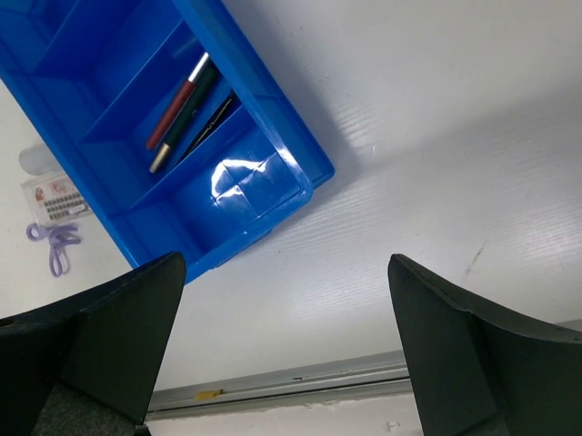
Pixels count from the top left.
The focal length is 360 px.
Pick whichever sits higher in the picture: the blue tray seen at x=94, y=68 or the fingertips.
In the picture, the blue tray seen at x=94, y=68 appears higher than the fingertips.
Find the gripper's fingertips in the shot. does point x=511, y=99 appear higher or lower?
Point x=511, y=99 is higher in the shot.
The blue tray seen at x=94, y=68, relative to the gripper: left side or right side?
Left!
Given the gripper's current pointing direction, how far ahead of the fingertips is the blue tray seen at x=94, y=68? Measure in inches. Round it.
11 inches more.
